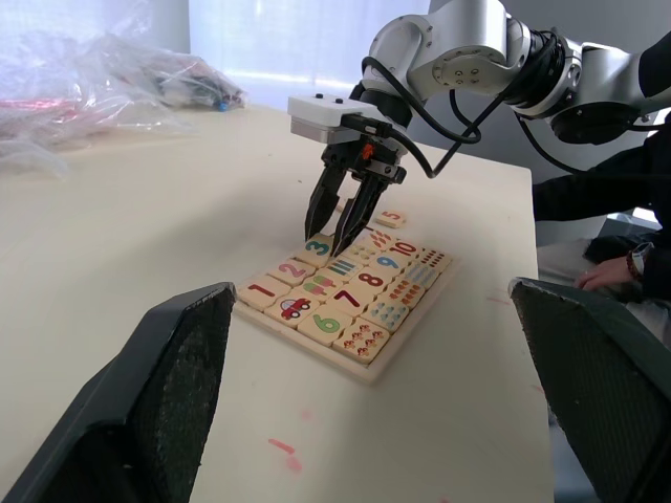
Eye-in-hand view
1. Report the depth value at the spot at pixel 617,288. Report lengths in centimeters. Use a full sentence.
The spot at pixel 617,288 has a depth from the camera of 83.8 centimeters.
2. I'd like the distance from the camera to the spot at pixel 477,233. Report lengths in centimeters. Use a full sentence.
The camera is separated from the spot at pixel 477,233 by 47.1 centimeters.
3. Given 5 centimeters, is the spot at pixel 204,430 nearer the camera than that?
nope
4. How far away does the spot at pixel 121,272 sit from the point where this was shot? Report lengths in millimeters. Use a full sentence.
The depth of the spot at pixel 121,272 is 307 millimeters.
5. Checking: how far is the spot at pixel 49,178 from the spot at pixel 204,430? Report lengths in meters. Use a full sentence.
Going straight from the spot at pixel 49,178 to the spot at pixel 204,430 covers 0.460 meters.
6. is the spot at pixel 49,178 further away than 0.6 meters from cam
nope
